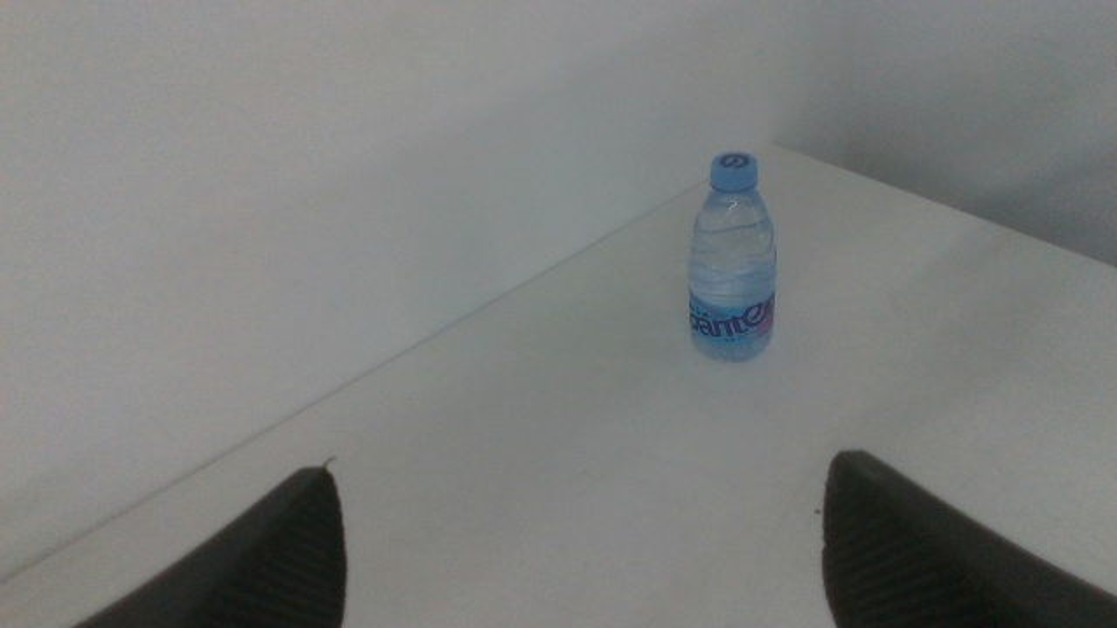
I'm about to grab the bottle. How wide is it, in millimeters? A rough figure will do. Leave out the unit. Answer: 60
